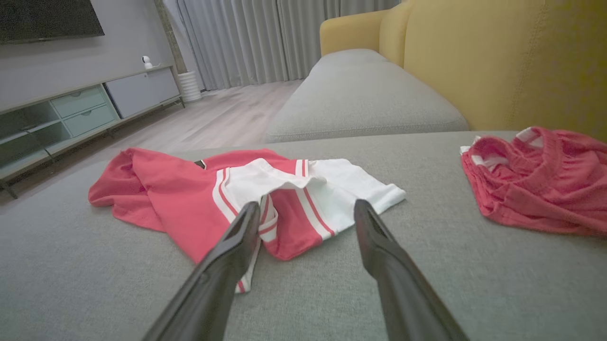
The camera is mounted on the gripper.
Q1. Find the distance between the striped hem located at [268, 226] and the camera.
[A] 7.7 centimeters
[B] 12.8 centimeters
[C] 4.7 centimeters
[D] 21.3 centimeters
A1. D

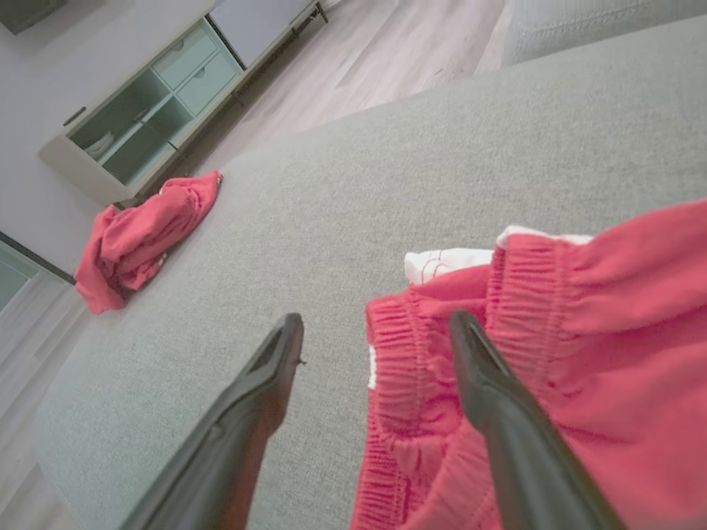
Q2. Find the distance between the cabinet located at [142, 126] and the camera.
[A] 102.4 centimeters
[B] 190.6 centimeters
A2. B

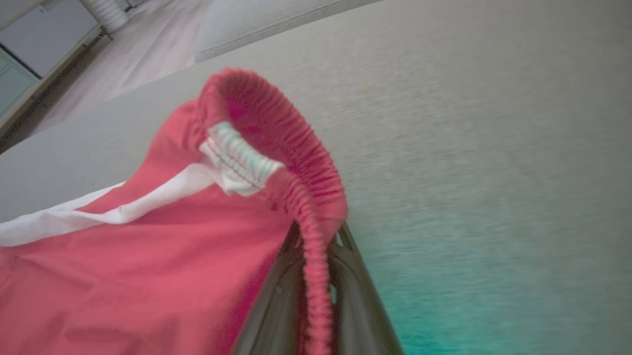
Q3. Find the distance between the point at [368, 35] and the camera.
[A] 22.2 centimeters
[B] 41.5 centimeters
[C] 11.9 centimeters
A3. A

